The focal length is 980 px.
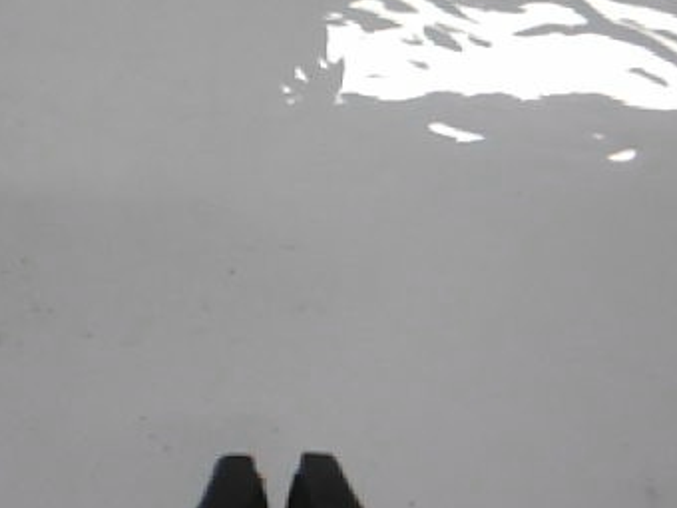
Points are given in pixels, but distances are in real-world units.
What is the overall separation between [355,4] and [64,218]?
0.213 ft

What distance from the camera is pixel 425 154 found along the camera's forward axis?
17.4 cm

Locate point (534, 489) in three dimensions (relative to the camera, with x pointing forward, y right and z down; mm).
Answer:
(163, 32, 38)

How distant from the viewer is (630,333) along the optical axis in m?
0.17

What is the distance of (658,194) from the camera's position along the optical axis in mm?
174

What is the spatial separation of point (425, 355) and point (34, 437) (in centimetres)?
6.7

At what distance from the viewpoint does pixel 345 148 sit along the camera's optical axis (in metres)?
0.17

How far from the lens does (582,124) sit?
0.18 metres

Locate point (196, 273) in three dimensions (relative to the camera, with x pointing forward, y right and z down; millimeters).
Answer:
(168, -25, 3)

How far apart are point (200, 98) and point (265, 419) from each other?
0.190 feet

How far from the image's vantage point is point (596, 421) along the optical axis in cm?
16.6

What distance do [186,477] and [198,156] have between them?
2.17 inches

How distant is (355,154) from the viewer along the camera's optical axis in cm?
17.4

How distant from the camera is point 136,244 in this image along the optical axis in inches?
6.63

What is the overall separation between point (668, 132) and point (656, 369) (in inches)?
1.64

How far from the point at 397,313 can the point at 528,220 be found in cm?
2.8

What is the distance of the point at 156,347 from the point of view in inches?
6.51

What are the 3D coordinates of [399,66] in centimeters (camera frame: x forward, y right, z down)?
(17.7, 1.1, -3.4)
